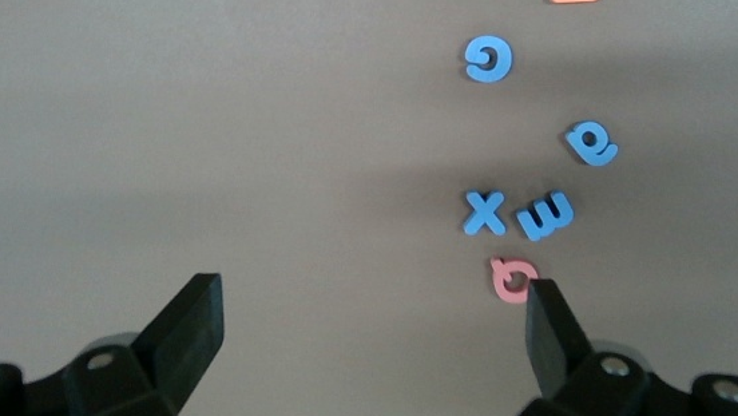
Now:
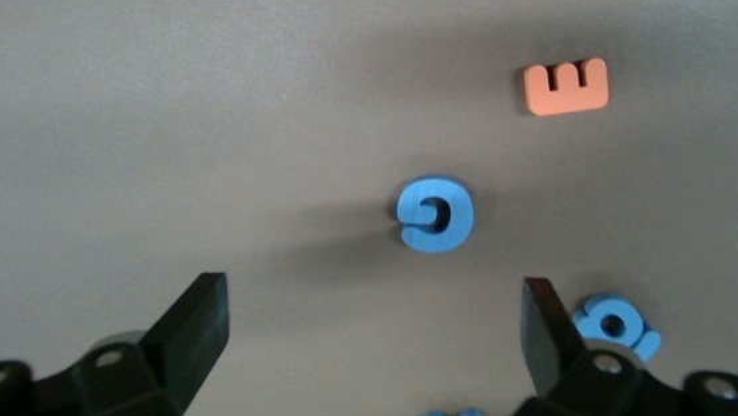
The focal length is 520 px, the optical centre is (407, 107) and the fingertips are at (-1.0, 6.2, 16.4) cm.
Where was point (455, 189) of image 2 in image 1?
[502, 43]
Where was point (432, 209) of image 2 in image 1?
[487, 54]
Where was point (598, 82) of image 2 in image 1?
out of view
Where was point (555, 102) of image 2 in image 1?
out of view
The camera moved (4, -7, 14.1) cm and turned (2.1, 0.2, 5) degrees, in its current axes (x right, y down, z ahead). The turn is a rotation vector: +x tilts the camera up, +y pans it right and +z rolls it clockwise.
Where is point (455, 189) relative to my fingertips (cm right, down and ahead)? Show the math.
Same point in image 1: (502, 43)
Lens distortion: small
Corrected for the turn = (502, 43) rotated by (-2.1, -0.2, -5) degrees = (495, 54)
Parallax in y = 54 - 189 = -135 px
Pixels from centre = 54 - 107 = -53 px
Depth = (focal length * move down - pixels from centre * move ahead) / parallax = (520 * (-7) - (-53) * 14.1) / (-135) = (-3640 - (-747.3)) / (-135) = -2892.7 / (-135) = 21.4 cm
Right of the camera = (x - centre x) * depth / focal length = (455 - 407) * 21.4 / 520 = 2.0 cm
Down from the camera = (y - centre y) * depth / focal length = (189 - 107) * 21.4 / 520 = 3.4 cm
From the fingertips = (right, down, depth) - fingertips = (2.0, 3.4, 21.4) - (-1.0, 6.2, 16.4) = (3.0, -2.8, 5.0) cm
Between the fingers? no
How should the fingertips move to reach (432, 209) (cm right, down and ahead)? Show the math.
Same point in image 1: (487, 54)
Lens distortion: small
Corrected for the turn = (487, 54) rotated by (-2.1, -0.2, -5) degrees = (481, 67)
Parallax in y = 67 - 209 = -142 px
Pixels from centre = 67 - 107 = -40 px
Depth = (focal length * move down - pixels from centre * move ahead) / parallax = (520 * (-7) - (-40) * 14.1) / (-142) = (-3640 - (-564)) / (-142) = -3076 / (-142) = 21.7 cm
Right of the camera = (x - centre x) * depth / focal length = (432 - 407) * 21.7 / 520 = 1.0 cm
Down from the camera = (y - centre y) * depth / focal length = (209 - 107) * 21.7 / 520 = 4.3 cm
From the fingertips = (right, down, depth) - fingertips = (1.0, 4.3, 21.7) - (-1.0, 6.2, 16.4) = (2.0, -1.9, 5.3) cm
Between the fingers? no
